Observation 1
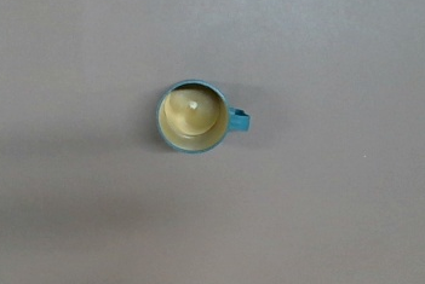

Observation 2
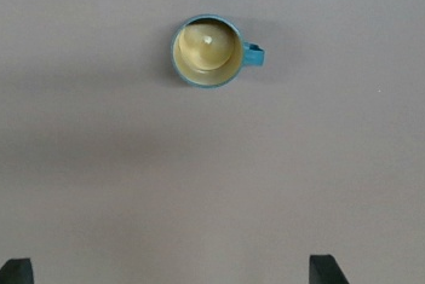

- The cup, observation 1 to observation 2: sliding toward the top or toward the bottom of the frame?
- Toward the top.
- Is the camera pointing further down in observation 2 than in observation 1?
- Yes.
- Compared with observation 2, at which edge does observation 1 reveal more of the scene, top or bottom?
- Top.
